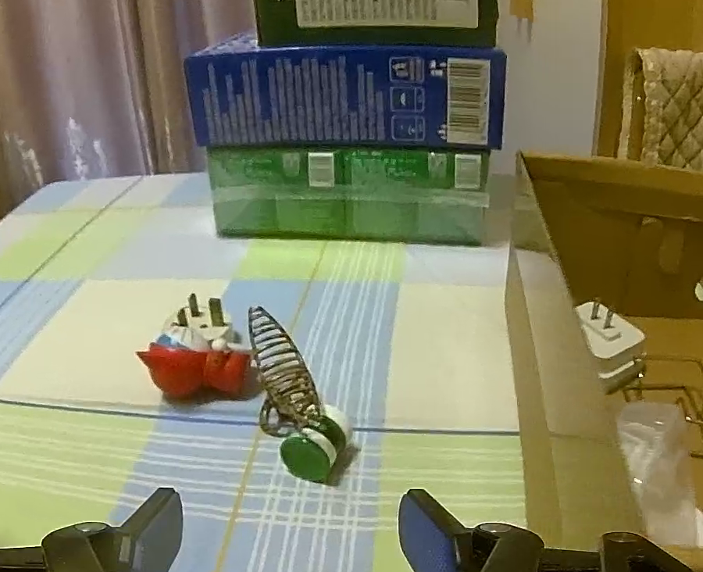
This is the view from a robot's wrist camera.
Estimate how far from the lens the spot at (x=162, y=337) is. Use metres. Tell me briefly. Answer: Estimated at 0.360 m.
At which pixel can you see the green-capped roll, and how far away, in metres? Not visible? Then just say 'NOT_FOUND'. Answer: (x=312, y=446), 0.303 m
